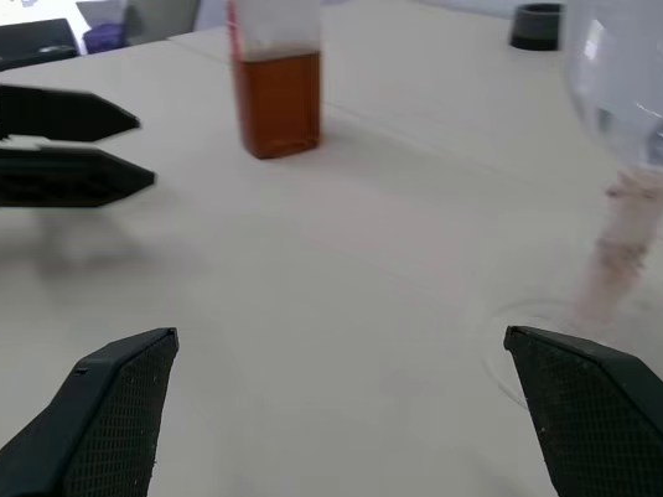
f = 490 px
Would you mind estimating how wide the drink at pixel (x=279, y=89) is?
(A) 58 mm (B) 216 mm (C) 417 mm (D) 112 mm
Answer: A
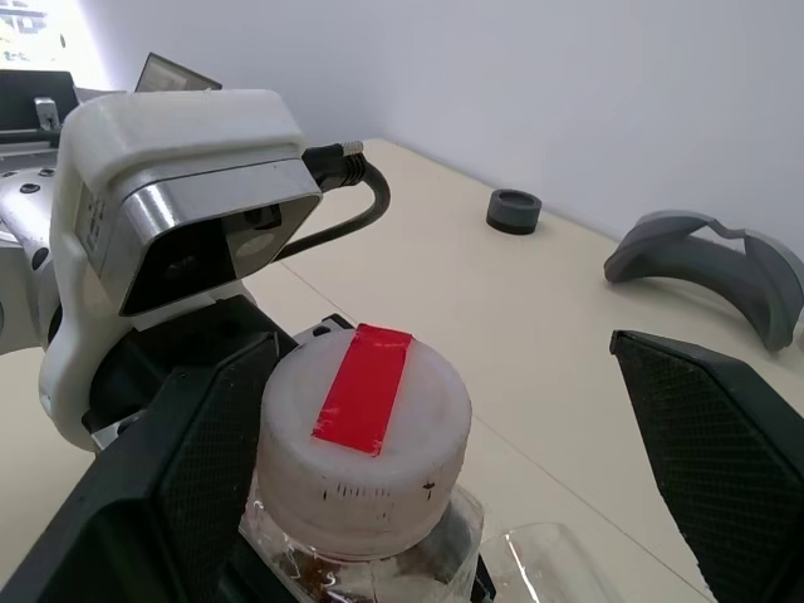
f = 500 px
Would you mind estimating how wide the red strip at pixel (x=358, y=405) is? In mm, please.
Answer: 12 mm.
